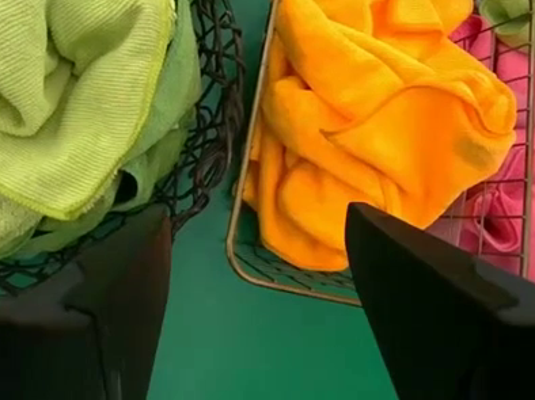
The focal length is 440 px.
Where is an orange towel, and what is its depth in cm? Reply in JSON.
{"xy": [379, 105], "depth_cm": 29.4}
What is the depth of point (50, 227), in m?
0.297
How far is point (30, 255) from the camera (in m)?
0.307
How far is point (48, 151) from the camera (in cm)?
22.5
